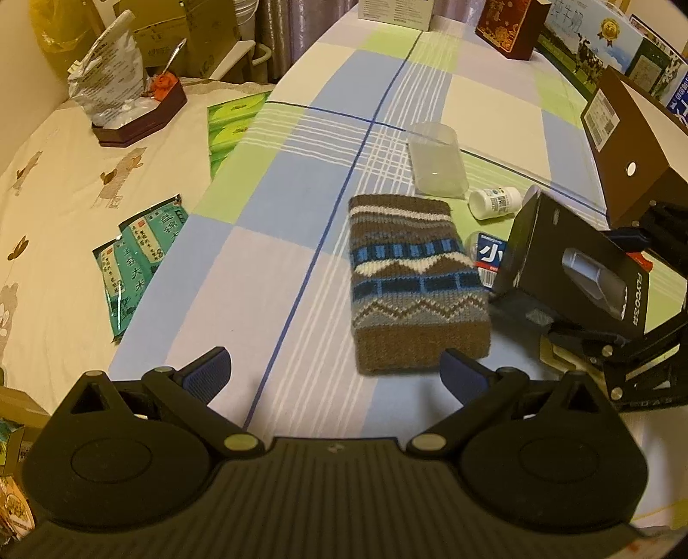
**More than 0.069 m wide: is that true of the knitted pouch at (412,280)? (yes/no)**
yes

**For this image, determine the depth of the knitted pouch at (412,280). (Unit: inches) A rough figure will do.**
It's roughly 8 in from the lens.

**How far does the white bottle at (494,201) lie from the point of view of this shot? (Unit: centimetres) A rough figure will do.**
The camera is 25 cm from the white bottle at (494,201).

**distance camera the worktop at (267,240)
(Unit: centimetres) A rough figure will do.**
Somewhere near 25 cm.

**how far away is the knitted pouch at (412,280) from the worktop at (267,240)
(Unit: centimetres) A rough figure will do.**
Around 12 cm.

